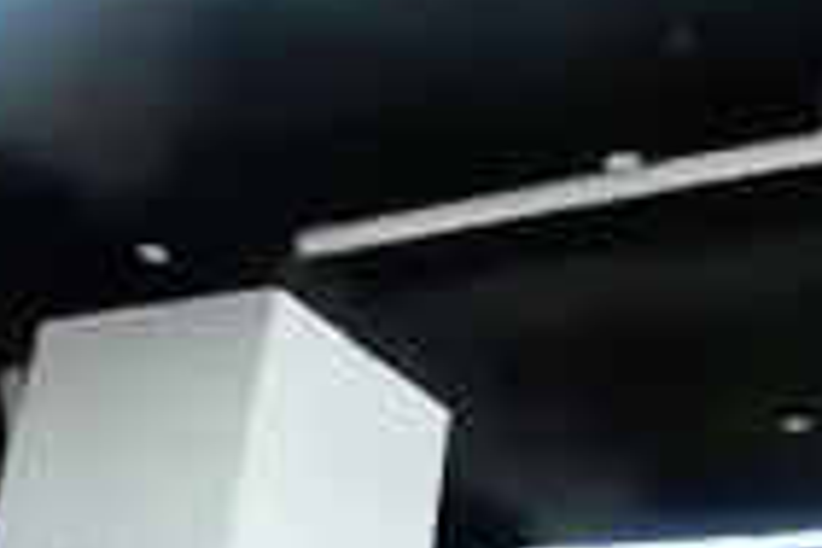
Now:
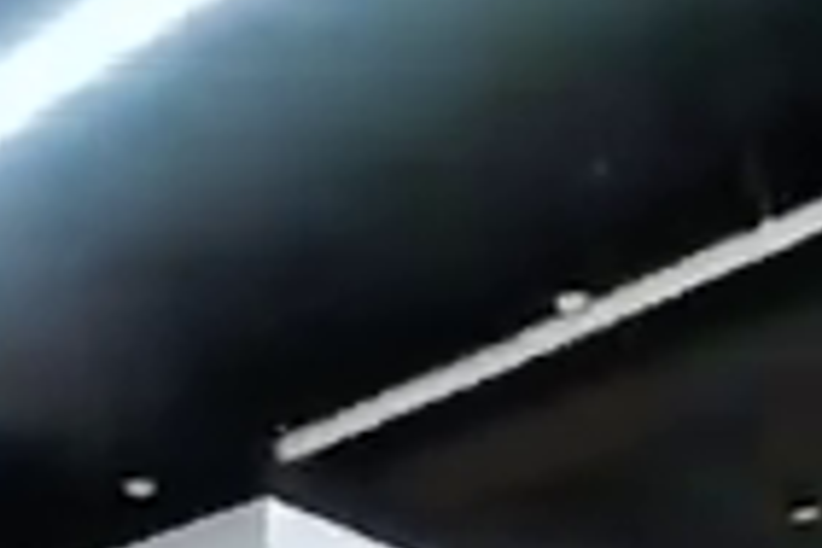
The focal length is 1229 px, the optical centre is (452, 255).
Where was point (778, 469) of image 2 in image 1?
[779, 375]
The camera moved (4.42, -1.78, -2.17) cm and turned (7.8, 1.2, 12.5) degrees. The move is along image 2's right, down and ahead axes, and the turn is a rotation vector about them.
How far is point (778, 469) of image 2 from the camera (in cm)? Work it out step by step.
In image 1: (779, 375)
Lens distortion: too large to triangulate
Depth by eye ≈ 416.8 cm
